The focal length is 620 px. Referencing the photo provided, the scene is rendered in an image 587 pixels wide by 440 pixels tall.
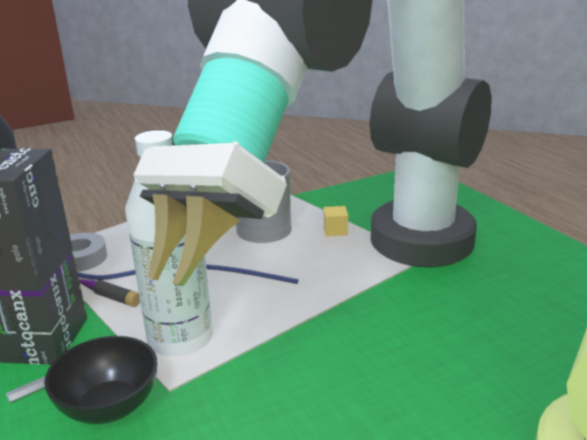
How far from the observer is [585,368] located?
363mm

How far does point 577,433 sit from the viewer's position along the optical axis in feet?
1.44

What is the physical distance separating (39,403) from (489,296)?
1.464 feet

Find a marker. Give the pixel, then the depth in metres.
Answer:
[113, 292], 0.648 metres

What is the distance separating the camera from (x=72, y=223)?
2276 mm

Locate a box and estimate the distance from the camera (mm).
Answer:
[14, 252], 513 mm

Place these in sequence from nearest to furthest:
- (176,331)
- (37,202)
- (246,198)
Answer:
(246,198) < (37,202) < (176,331)

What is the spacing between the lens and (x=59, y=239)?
0.57 metres

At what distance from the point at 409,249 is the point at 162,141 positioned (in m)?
0.32

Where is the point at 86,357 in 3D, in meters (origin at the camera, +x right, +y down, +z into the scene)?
(-0.182, 0.121, 0.539)

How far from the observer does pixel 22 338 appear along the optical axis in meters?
0.56

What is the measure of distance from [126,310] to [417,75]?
37.9 cm

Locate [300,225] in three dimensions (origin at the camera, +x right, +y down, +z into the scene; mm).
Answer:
(8, 7, 804)

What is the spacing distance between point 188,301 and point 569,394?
0.31 metres

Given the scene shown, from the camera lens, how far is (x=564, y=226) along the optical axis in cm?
214.9

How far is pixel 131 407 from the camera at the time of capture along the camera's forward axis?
1.584 feet

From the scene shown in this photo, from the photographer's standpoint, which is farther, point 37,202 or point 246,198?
point 37,202

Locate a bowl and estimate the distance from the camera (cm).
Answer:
(101, 379), 54.0 cm

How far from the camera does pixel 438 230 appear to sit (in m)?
0.71
